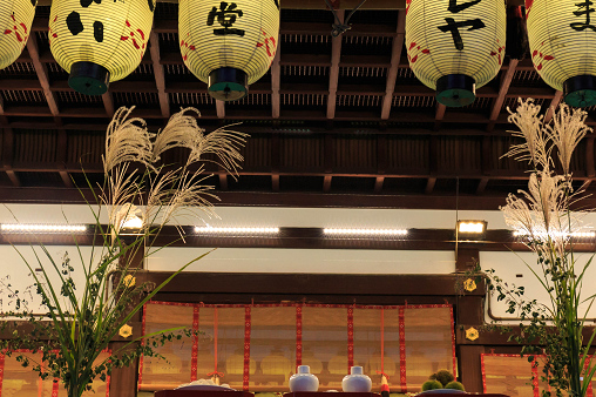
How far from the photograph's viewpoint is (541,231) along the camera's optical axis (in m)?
3.96

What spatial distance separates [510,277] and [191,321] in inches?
124

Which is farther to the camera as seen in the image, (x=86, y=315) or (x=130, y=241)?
(x=130, y=241)

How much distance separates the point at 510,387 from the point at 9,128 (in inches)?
214

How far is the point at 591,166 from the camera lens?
26.2ft

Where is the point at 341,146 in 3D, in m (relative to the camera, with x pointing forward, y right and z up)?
(8.15, 0.45, 0.53)

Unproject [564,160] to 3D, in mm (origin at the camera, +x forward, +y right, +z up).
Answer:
(3848, 1294, 185)

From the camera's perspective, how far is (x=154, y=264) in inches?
314

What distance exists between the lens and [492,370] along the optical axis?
24.8 feet

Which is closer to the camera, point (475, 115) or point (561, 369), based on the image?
point (561, 369)

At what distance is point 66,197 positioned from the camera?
8.30 m

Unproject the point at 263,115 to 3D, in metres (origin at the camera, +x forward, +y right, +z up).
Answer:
(7.74, -0.33, 0.80)

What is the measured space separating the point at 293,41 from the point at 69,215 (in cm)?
300

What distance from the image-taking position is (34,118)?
7.98m

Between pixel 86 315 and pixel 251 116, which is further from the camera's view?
pixel 251 116

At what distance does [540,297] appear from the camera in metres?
7.91

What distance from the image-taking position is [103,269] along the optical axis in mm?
3620

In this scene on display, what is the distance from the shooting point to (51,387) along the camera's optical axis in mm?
7482

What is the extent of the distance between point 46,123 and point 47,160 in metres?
0.39

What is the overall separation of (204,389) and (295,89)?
424cm

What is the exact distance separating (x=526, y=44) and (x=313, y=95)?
3982mm
